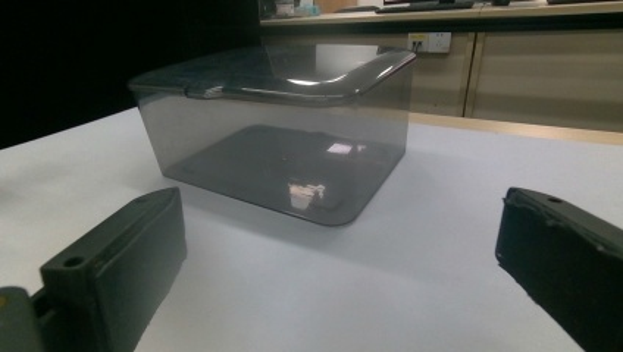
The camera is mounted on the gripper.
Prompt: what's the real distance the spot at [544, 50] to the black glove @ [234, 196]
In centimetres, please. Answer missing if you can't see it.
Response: missing

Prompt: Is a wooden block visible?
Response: no

Prompt: Where along the depth axis is the white table @ [441, 220], counting from the camera, in centimetres? Answer missing if you can't see it.
Response: The distance between the lens and the white table @ [441, 220] is 24.1 centimeters.

